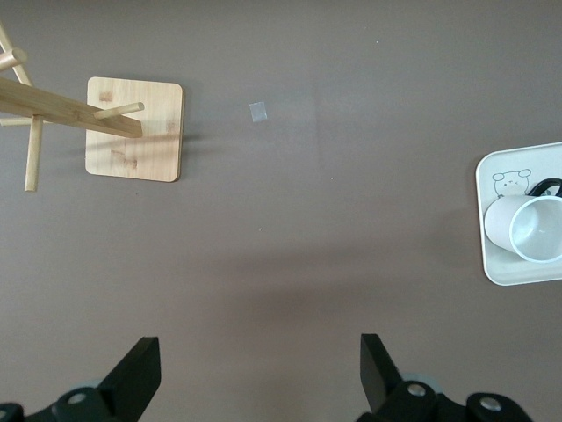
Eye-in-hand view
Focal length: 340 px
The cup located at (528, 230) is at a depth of 552 mm.
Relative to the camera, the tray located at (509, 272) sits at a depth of 560 mm.
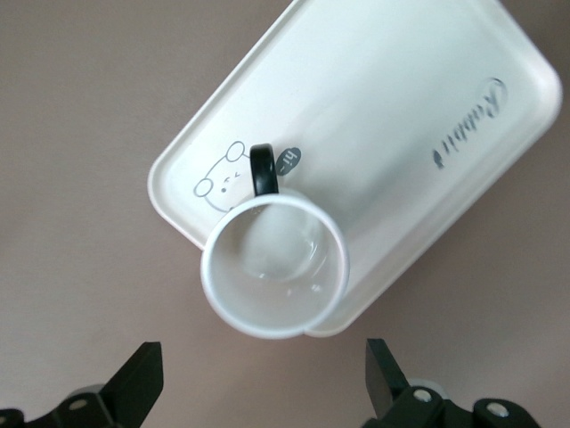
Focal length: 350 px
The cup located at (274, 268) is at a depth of 313 mm.
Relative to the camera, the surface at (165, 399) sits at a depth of 337 mm.
